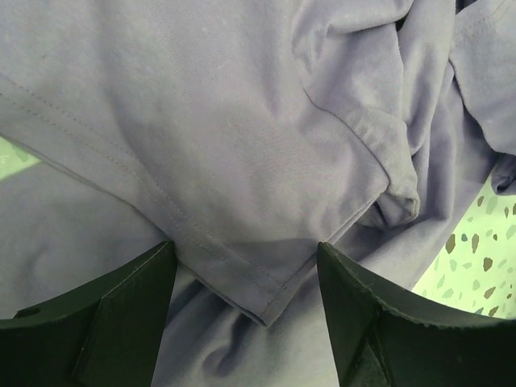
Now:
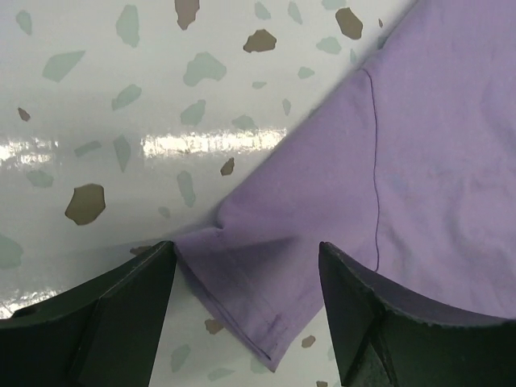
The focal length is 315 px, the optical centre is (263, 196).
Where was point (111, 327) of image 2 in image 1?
on the gripper
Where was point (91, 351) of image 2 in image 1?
on the gripper
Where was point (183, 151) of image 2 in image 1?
out of view
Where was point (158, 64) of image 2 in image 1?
out of view
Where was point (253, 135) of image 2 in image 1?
out of view
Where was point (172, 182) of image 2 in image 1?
out of view
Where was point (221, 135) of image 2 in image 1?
out of view
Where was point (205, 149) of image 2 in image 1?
out of view
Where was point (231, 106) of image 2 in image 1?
out of view
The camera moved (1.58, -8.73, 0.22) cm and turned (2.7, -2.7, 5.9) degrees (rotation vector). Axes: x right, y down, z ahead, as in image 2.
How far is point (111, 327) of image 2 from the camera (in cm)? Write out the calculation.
Same point in image 1: it moves with the camera, so can't triangulate
Depth: about 8.3 cm
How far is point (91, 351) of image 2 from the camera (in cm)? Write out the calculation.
Same point in image 1: it moves with the camera, so can't triangulate
Depth: about 7.4 cm
